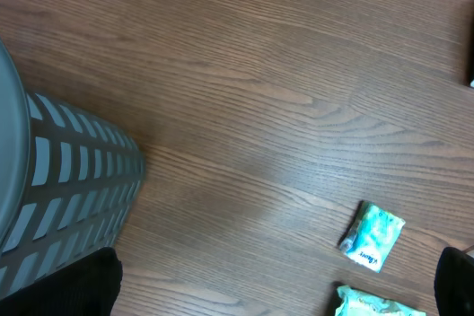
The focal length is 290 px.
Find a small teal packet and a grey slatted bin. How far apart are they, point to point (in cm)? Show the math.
Small teal packet: pixel (370, 241), depth ≈ 35.4 cm
Grey slatted bin: pixel (60, 164), depth ≈ 17.4 cm
Gap across the image ≈ 27.0 cm
Depth gap = 35.4 − 17.4 = 18.0 cm
Distance = √(gap across the image² + depth gap²) = √(27.0² + 18.0²) = 32.4 cm
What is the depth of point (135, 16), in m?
0.386
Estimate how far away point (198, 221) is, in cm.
38.2
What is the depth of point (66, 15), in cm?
38.4
